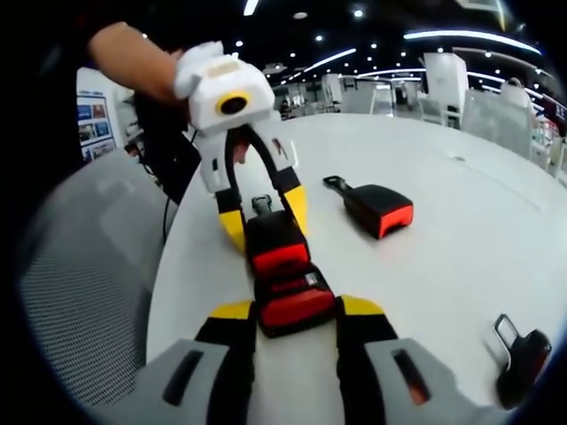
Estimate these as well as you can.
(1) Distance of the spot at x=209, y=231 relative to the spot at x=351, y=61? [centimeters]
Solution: 687.9 centimeters
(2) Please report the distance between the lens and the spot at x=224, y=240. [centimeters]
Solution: 21.6 centimeters
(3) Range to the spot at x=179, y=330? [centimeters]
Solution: 11.7 centimeters
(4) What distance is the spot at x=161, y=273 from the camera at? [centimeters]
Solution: 18.3 centimeters
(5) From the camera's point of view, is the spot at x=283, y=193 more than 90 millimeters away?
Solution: Yes
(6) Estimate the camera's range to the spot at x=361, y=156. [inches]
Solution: 14.6 inches
